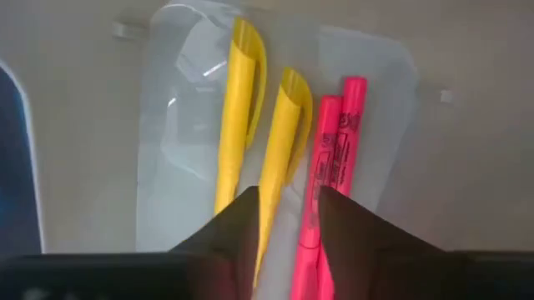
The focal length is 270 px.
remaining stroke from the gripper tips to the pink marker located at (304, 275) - 14 millimeters.
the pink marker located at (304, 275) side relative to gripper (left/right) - Right.
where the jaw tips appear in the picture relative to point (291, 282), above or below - Above.
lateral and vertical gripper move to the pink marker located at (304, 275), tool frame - Right 11 millimeters, down 55 millimeters.
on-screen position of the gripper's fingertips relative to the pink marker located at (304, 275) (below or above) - Above.
